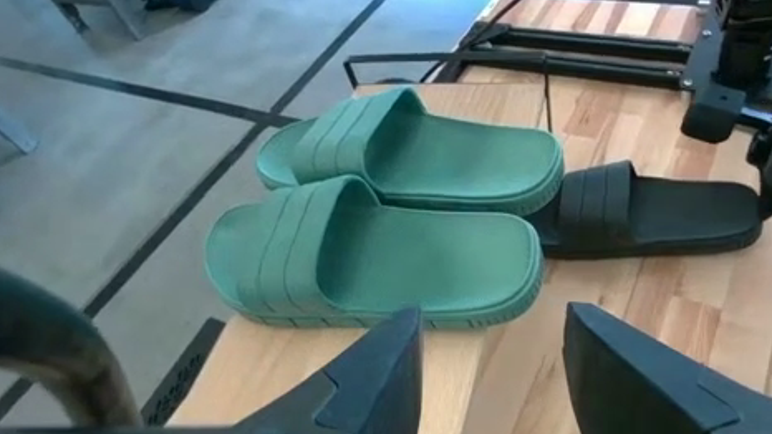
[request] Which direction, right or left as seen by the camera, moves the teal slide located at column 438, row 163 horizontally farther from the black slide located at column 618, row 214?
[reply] left
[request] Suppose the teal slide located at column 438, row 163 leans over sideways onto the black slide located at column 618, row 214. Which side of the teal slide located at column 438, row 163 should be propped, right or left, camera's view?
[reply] right
